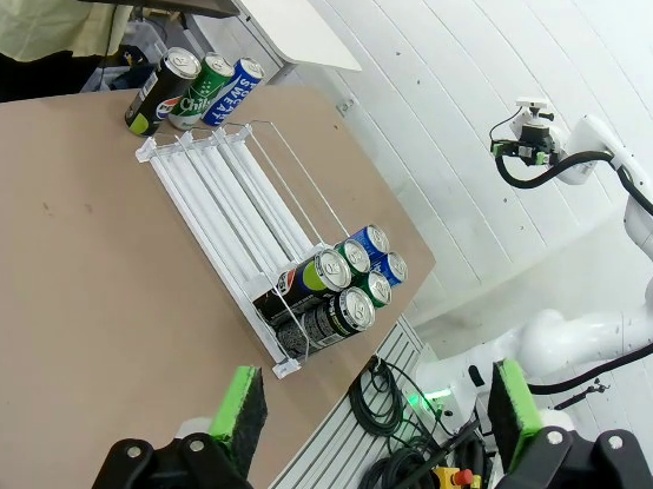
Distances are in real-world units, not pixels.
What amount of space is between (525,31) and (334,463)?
191.1 cm

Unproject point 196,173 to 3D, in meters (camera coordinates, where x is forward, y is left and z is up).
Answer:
(0.620, 0.196, 0.107)

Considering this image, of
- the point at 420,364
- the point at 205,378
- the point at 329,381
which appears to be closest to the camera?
the point at 205,378

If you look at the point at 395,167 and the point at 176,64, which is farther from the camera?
the point at 395,167

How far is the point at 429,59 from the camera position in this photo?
190.7cm

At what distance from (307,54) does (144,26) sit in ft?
4.084

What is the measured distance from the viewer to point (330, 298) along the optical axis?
513mm

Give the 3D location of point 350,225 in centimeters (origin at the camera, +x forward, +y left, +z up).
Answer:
(89.8, -5.1, 4.0)

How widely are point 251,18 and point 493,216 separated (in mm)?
1413

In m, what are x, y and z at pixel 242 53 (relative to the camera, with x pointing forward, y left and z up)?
(2.353, 0.499, 1.143)

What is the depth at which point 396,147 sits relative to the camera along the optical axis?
2.108 metres

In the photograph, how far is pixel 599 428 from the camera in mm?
1890

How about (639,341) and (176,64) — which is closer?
(176,64)

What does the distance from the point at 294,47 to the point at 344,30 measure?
0.983 m

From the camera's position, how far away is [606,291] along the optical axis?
1.722 metres

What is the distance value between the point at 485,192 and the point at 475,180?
72 mm

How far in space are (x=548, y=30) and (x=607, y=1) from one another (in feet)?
1.150

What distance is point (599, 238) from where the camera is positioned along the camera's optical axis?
66.62 inches

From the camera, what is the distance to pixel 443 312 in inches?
85.87

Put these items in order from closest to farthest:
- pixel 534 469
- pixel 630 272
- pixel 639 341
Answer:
pixel 534 469, pixel 639 341, pixel 630 272

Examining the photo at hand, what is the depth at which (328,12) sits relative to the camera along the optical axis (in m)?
2.055

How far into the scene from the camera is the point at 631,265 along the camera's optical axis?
163.3 cm

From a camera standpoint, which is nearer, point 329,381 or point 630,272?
point 329,381
